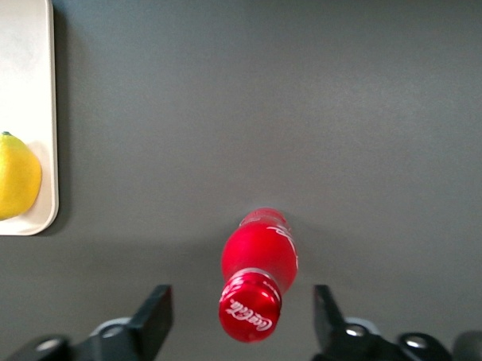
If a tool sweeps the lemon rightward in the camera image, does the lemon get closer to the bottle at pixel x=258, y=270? Yes.
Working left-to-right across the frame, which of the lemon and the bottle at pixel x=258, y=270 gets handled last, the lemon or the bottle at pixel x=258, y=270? The bottle.
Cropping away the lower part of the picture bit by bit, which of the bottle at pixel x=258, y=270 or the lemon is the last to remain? The lemon.
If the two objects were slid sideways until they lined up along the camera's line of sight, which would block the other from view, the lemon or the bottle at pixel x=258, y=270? The bottle.
